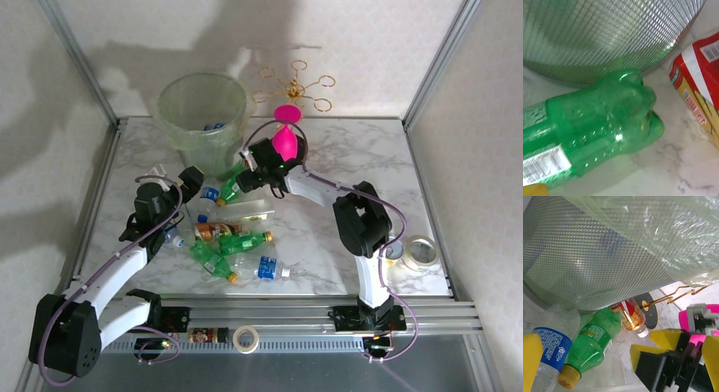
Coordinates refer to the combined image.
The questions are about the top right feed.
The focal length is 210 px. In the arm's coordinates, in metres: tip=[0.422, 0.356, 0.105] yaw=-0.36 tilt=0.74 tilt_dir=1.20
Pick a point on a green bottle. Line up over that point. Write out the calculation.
Green bottle: pixel (578, 139)
Spot straight below the gripper: (632, 188)
Offset right in the picture ≈ -0.035 m
Offset up in the picture ≈ 0.031 m
Picture right, in the arm's axes = (cos(yaw), sin(yaw)) = (cos(-0.36), sin(-0.36)) = (0.936, -0.352)
Picture up, in the arm's axes = (-sin(yaw), cos(yaw)) = (0.352, 0.936)
Move = offset right × picture right + offset up × picture up = -0.035 × (0.936, -0.352) + 0.031 × (0.352, 0.936) = (-0.022, 0.041) m
Goal = tip + move = (0.422, 0.356) + (-0.022, 0.041) = (0.400, 0.397) m
Distance to move = √((-0.022)² + 0.041²) = 0.047 m
Lined up to begin with (within 0.02 m)? 0.047 ≥ 0.02, so no
